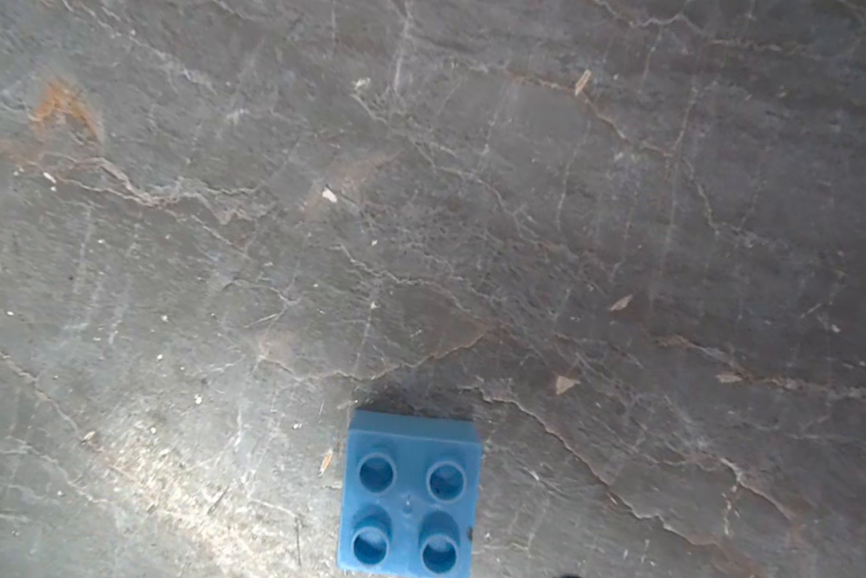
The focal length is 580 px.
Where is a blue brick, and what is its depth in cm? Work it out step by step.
Pixel: (412, 460)
Edge pixels: (343, 489), (476, 504)
Span in pixels = √((476 - 343)² + (504 - 489)²) = 134 px
Real span ≈ 3.1 cm
Depth = focal length · real span / span in pixels = 580 · 3.1 / 134 = 13.4 cm
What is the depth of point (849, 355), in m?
0.150
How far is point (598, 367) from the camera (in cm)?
15.3
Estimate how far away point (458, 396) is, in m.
0.155
